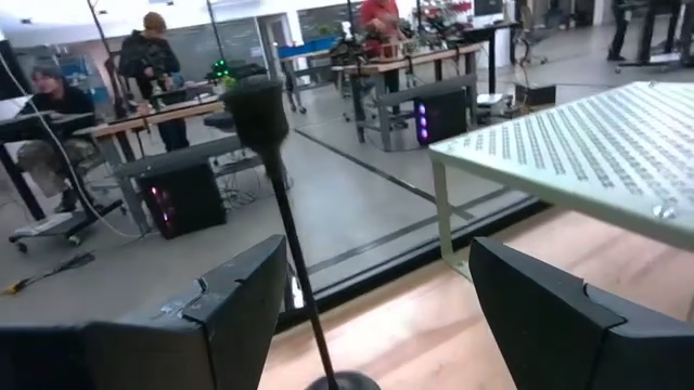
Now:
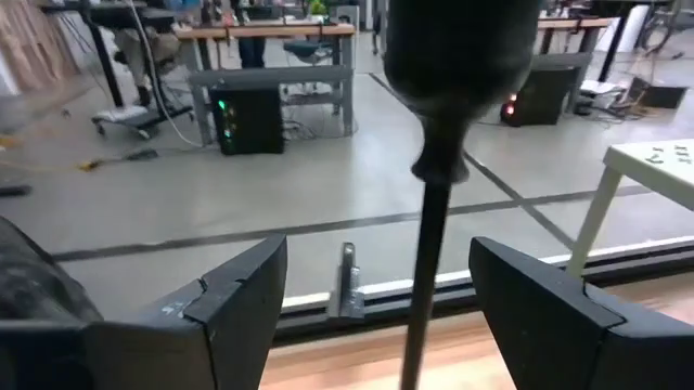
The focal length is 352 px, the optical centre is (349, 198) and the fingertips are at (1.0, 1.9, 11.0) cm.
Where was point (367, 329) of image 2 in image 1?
[311, 317]
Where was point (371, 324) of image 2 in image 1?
[314, 312]
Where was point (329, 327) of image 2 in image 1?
[280, 322]
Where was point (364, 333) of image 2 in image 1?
[309, 319]
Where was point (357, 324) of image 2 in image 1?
[303, 315]
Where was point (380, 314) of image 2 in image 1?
[320, 303]
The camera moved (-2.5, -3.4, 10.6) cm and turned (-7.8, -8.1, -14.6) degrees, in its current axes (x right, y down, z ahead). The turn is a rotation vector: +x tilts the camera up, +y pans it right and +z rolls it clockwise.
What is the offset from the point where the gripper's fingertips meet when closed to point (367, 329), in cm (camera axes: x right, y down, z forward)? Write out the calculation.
Same point in image 1: (311, 317)
Lens distortion: small
Corrected for the turn = (311, 317) rotated by (7.8, 8.1, 14.6) degrees = (339, 259)
Shift in y = 259 - 329 = -70 px
Pixels from centre = 259 - 198 = 61 px
Depth = (focal length × move down - pixels from centre × move ahead) / shift = (352 × (-3.4) - 61 × 10.6) / (-70) = (-1196.8 - 646.6) / (-70) = -1843.4 / (-70) = 26.3 cm
Right of the camera = (x - centre x) × depth / focal length = (367 - 349) × 26.3 / 352 = 1.3 cm
Down from the camera = (y - centre y) × depth / focal length = (329 - 198) × 26.3 / 352 = 9.8 cm
From the fingertips = (right, down, depth) - fingertips = (1.3, 9.8, 26.3) - (1.0, 1.9, 11.0) = (0.3, 7.9, 15.3) cm
Between the fingers? no
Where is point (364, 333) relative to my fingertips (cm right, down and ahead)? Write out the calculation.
Same point in image 1: (309, 319)
Lens distortion: small
Corrected for the turn = (309, 319) rotated by (7.8, 8.1, 14.6) degrees = (337, 260)
Shift in y = 260 - 333 = -73 px
Pixels from centre = 260 - 198 = 62 px
Depth = (focal length × move down - pixels from centre × move ahead) / shift = (352 × (-3.4) - 62 × 10.6) / (-73) = (-1196.8 - 657.2) / (-73) = -1854 / (-73) = 25.4 cm
Right of the camera = (x - centre x) × depth / focal length = (364 - 349) × 25.4 / 352 = 1.1 cm
Down from the camera = (y - centre y) × depth / focal length = (333 - 198) × 25.4 / 352 = 9.7 cm
From the fingertips = (right, down, depth) - fingertips = (1.1, 9.7, 25.4) - (1.0, 1.9, 11.0) = (0.1, 7.8, 14.4) cm
Between the fingers? no
